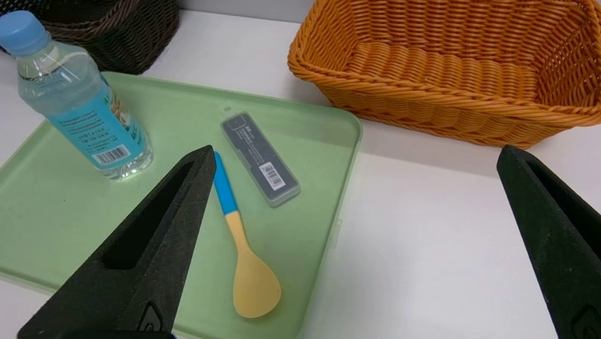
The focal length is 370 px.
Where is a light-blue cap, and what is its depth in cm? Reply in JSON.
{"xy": [19, 33], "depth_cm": 27.0}
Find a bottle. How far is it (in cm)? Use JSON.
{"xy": [64, 90], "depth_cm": 30.4}
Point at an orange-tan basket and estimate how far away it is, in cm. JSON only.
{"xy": [465, 60], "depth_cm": 45.5}
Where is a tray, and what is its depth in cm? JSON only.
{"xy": [49, 208], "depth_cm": 38.6}
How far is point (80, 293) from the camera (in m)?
0.07
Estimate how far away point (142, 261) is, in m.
0.07
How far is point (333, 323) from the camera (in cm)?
30.4
